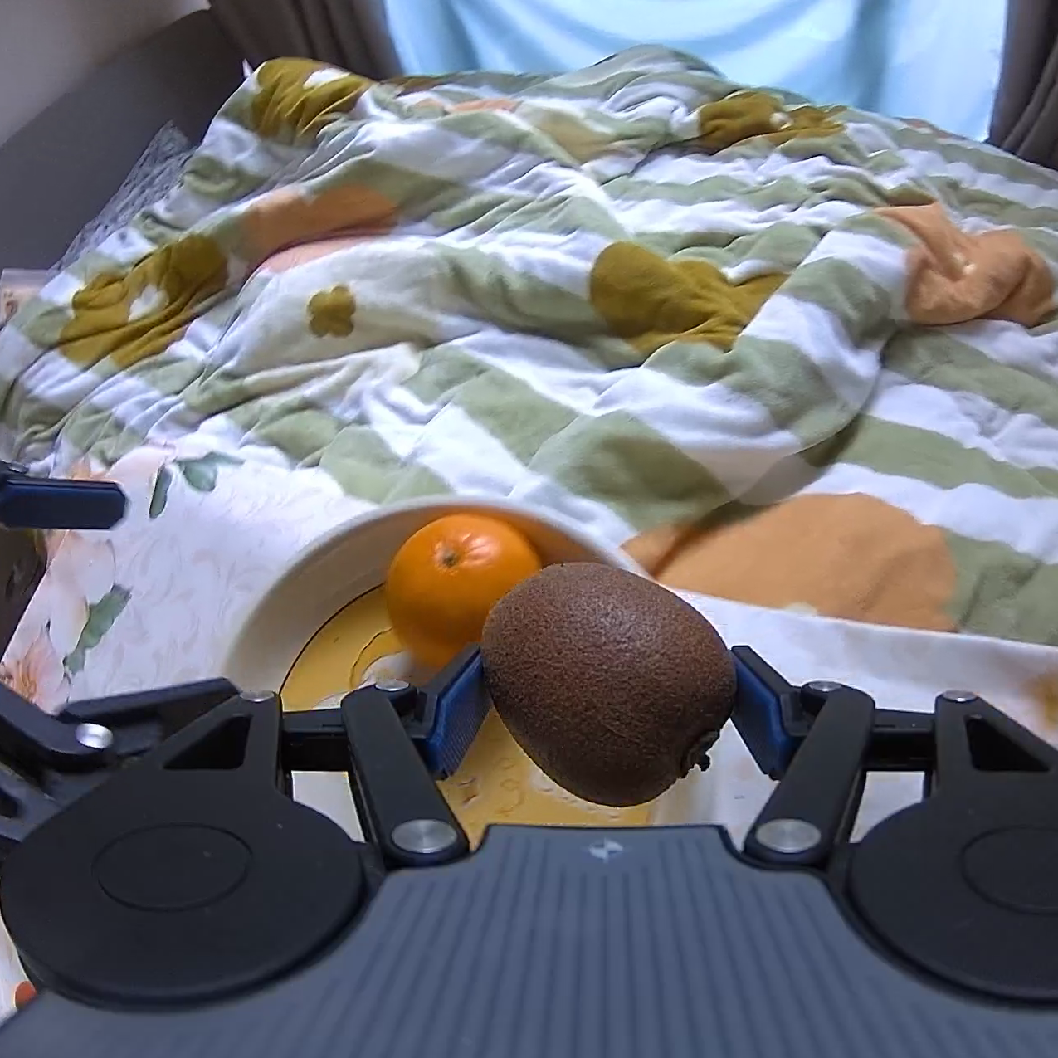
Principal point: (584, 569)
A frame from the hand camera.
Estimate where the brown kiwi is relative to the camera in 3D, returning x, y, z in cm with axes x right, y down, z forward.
(0.2, 3.1, 11.1)
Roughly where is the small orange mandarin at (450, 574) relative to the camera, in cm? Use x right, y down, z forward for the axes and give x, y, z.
(-5.0, 2.1, 19.8)
